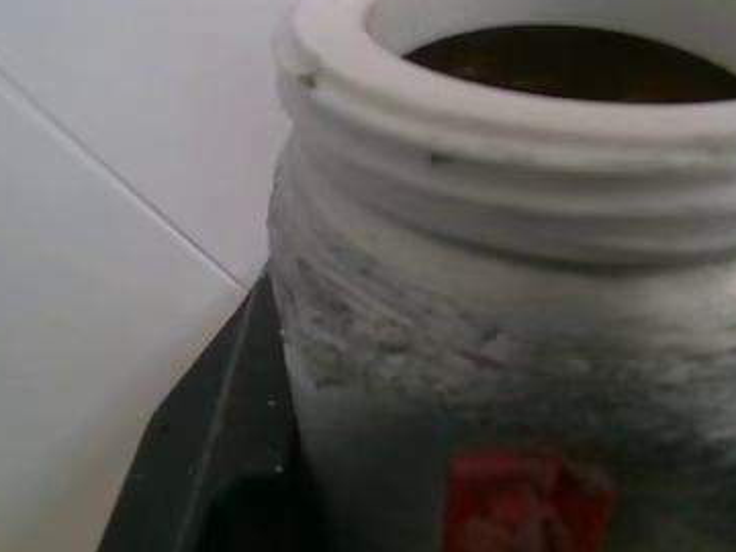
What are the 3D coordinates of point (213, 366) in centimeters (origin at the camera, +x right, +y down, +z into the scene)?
(-1.3, 0.8, 7.3)

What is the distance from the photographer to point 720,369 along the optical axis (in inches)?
2.08

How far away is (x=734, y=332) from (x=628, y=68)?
0.026m

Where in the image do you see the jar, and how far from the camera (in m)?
[585, 322], 0.052 m

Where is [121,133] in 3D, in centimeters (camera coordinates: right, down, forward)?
(-17.0, -9.9, 56.6)

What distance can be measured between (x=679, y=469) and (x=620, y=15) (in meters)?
0.035

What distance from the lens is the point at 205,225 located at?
1.961 ft

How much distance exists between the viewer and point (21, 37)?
21.05 inches

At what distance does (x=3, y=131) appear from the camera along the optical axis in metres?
0.551

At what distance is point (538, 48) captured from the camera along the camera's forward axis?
0.065m

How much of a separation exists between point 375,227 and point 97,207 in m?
0.559

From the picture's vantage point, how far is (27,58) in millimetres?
540

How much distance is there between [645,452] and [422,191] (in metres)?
0.023

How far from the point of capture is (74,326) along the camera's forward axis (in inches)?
23.67

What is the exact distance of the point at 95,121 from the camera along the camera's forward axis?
1.839 ft
